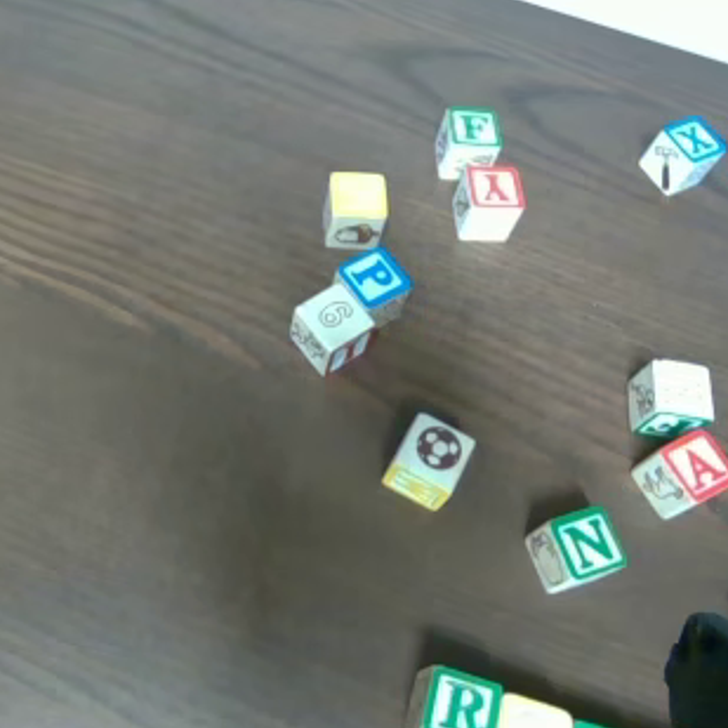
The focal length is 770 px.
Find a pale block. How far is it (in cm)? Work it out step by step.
Position in the image: (333, 328)
Edge pixels: (301, 351), (362, 306)
Apparent size = √((362 − 301)² + (351 − 306)²) = 76 px
Physical size ≈ 3.8 cm
Depth = focal length × physical size ÷ apparent size = 770 × 3.8 ÷ 76 = 38.5 cm
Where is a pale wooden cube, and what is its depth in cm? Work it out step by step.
Position in the image: (432, 458)
Edge pixels: (412, 497), (446, 427)
Apparent size = √((446 − 412)² + (497 − 427)²) = 78 px
Physical size ≈ 3.7 cm
Depth = focal length × physical size ÷ apparent size = 770 × 3.7 ÷ 78 = 36.5 cm
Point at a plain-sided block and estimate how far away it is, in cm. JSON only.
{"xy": [667, 387], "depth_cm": 38.3}
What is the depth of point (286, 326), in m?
0.41
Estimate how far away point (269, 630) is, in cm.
34.4
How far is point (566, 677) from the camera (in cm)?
34.7
